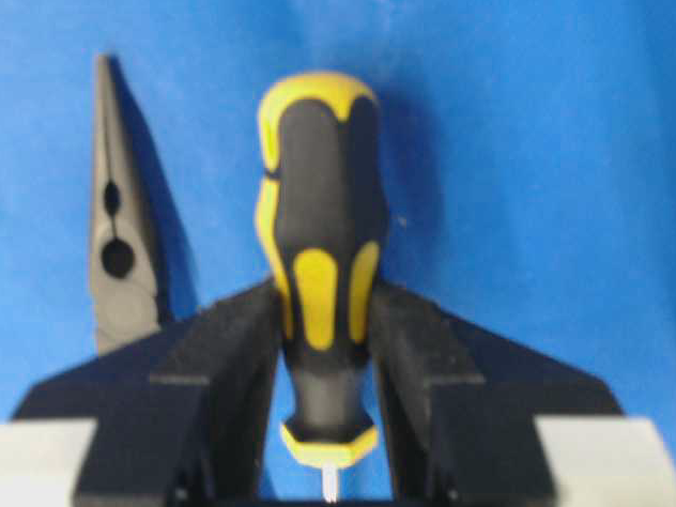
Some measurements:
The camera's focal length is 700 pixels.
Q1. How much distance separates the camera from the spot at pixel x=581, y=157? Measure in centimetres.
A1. 16.3 cm.

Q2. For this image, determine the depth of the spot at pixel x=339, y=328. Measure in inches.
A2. 5.4 in.

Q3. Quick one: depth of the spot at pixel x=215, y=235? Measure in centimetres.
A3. 17.3 cm.

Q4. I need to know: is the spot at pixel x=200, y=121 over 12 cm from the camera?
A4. Yes.

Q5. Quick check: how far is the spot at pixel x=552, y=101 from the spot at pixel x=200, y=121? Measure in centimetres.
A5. 8.3 cm.

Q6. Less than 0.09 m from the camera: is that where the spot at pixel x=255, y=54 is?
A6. No.

